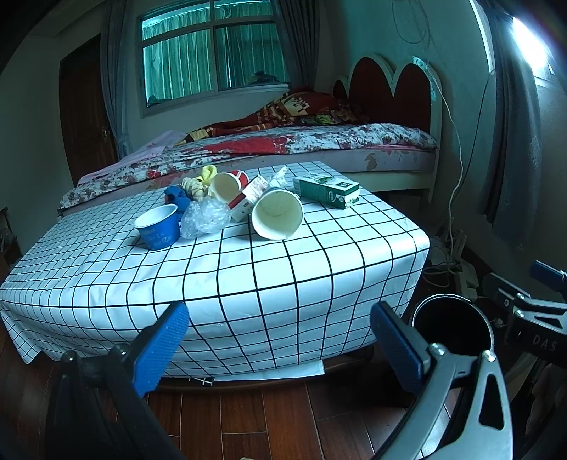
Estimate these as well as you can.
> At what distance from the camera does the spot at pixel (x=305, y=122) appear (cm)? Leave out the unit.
137.5
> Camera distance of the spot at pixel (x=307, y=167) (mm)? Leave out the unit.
632
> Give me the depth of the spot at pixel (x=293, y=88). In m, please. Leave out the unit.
1.729
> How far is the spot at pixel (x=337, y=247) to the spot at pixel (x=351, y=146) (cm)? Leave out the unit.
64.7
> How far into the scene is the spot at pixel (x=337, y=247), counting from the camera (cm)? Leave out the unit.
27.0
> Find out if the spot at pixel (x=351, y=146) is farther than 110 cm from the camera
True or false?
false
